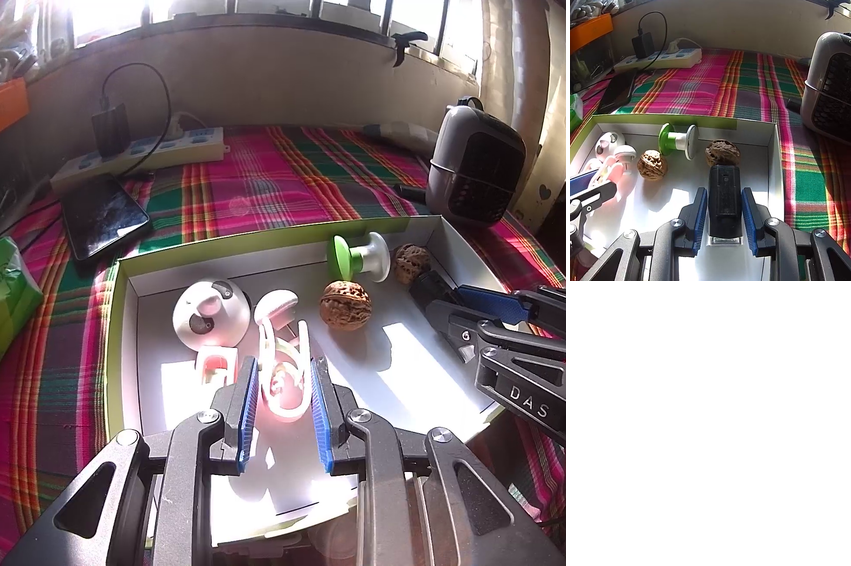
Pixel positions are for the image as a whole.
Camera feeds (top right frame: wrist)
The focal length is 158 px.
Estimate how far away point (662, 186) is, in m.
0.14
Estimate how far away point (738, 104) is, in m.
0.21
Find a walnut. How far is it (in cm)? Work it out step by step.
Location: (723, 151)
Edges: (705, 153), (739, 151)
Size in pixels = √((739 − 705)² + (153 − 151)²) = 34 px
Actual size ≈ 3.0 cm
Distance from the camera = focal length × actual size / size in pixels = 158 × 3.0 / 34 = 13.9 cm
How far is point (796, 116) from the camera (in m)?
0.20
